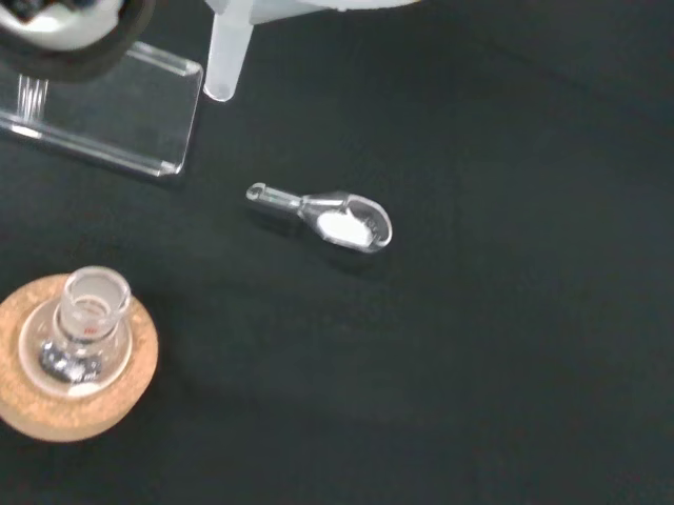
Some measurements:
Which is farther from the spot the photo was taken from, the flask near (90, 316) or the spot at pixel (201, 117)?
spot at pixel (201, 117)
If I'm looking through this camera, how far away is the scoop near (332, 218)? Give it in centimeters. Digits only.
44.6
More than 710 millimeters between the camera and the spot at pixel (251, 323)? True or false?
false
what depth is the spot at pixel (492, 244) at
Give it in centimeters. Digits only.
52.4
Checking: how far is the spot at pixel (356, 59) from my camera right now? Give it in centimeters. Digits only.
54.8
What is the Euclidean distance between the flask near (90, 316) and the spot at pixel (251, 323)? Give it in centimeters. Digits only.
13.8
